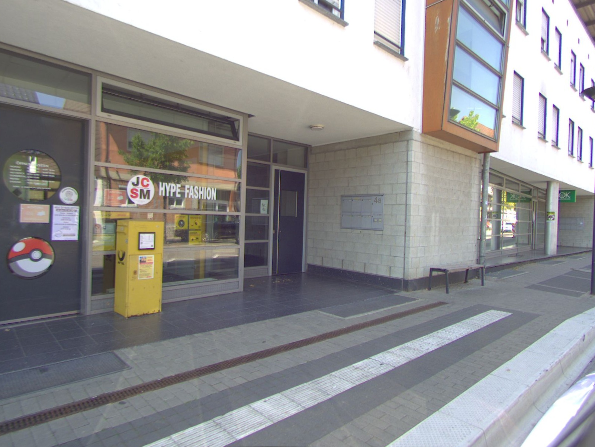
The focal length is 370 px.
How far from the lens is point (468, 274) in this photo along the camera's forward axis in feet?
28.7

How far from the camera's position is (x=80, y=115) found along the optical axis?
14.5ft

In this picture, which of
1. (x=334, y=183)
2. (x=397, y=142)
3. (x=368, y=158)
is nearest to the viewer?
(x=397, y=142)

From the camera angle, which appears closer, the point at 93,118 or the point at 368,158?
the point at 93,118

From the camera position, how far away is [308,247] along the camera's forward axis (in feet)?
30.0

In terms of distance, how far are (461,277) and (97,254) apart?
7.72 m

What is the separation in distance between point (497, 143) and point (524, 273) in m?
3.80

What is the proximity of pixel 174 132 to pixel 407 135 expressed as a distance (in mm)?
4417

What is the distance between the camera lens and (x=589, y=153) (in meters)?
18.4

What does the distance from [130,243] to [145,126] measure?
1.63 metres

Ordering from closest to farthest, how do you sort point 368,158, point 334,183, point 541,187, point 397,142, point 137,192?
1. point 137,192
2. point 397,142
3. point 368,158
4. point 334,183
5. point 541,187

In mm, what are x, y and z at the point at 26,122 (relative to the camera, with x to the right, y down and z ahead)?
(-3190, -1145, 4117)

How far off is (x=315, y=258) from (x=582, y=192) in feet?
65.2

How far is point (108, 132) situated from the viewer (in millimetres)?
6907

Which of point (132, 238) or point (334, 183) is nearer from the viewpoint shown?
point (132, 238)

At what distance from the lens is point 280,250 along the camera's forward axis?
8.57 metres

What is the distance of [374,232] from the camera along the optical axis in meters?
7.83

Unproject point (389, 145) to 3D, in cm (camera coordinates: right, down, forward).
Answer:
(184, -150, 756)

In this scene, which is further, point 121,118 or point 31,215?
point 121,118

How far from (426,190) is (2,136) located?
22.7 feet

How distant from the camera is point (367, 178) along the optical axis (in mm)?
7933

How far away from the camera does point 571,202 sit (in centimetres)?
2217

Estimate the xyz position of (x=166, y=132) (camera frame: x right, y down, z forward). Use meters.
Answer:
(-1.93, -1.29, 5.29)
